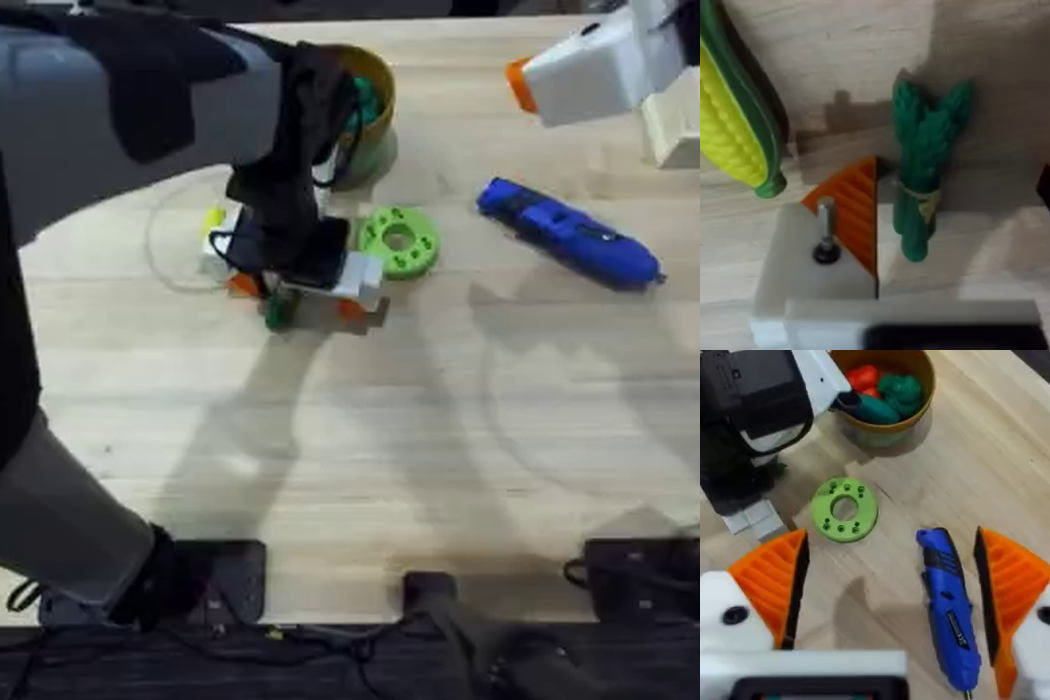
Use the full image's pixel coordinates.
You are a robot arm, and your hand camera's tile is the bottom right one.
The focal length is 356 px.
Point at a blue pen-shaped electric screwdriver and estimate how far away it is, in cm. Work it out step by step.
Location: (951, 604)
Edge pixels: (929, 613), (972, 605)
Size in the image = √((972 − 929)² + (613 − 605)²) = 44 px
Actual size ≈ 5.8 cm
Distance from the camera = focal length × actual size / size in the image = 356 × 5.8 / 44 = 46.9 cm
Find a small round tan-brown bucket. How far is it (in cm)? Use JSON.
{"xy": [904, 425], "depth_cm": 43.2}
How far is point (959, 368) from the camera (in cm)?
55.9
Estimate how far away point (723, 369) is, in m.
0.256
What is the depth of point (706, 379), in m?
0.254
